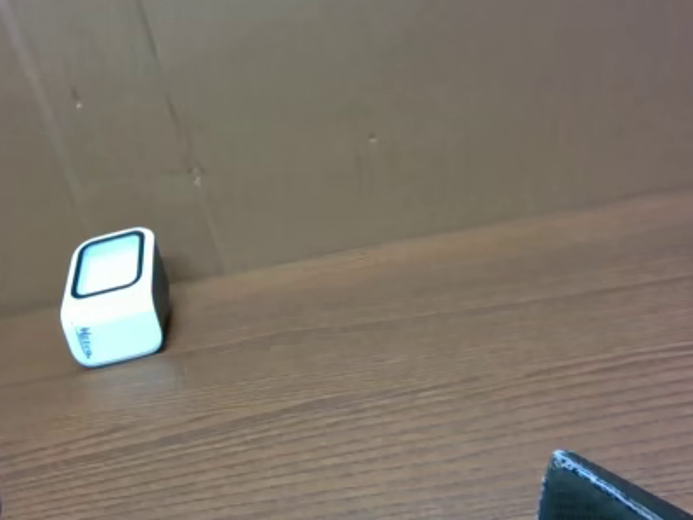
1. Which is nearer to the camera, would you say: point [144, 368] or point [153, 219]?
point [144, 368]
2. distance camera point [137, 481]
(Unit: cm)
36.0 cm
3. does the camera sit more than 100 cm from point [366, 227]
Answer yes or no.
no
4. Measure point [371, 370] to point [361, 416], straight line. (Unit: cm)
5.2 cm
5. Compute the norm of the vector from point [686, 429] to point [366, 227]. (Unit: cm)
36.5 cm
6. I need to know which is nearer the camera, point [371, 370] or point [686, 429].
point [686, 429]
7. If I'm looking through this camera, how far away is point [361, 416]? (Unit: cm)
38.5 cm
